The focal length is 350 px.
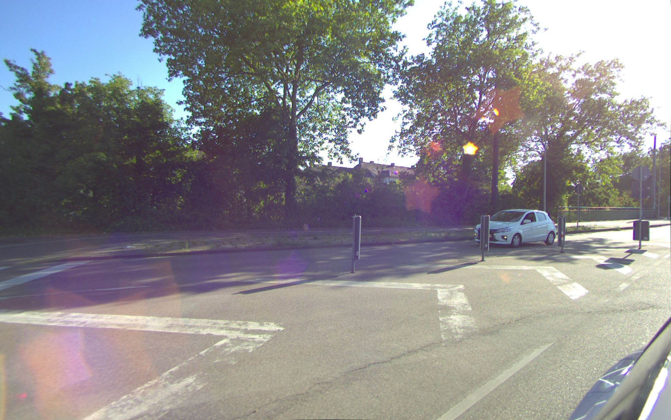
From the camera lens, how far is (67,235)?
46.4 ft

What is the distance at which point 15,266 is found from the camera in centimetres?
857

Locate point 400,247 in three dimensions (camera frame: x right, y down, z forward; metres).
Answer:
(2.53, 1.47, 12.63)

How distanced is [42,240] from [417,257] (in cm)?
1342

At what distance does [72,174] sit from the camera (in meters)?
16.6

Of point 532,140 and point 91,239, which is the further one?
point 532,140

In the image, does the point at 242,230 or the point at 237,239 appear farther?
the point at 242,230

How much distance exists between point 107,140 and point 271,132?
24.2 feet

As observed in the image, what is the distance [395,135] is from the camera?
24762 millimetres

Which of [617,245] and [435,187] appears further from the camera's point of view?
[435,187]

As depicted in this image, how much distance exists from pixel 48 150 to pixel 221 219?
860 cm

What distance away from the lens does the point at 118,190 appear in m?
16.3

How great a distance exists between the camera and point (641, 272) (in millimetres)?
7950

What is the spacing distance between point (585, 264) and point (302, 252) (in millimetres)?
7970

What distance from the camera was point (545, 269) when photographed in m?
8.36

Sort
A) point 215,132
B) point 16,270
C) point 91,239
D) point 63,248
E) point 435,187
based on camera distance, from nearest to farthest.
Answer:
point 16,270, point 63,248, point 91,239, point 215,132, point 435,187

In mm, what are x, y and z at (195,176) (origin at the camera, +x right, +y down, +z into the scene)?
(-7435, -1548, 19083)

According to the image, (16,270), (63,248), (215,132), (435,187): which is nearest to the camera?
(16,270)

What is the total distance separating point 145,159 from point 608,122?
31457 millimetres

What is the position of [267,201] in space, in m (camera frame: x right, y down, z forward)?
(-3.69, -0.27, 20.24)

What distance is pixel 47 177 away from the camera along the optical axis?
648 inches

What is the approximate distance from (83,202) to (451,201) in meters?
21.7

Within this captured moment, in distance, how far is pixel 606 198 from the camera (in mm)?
45057
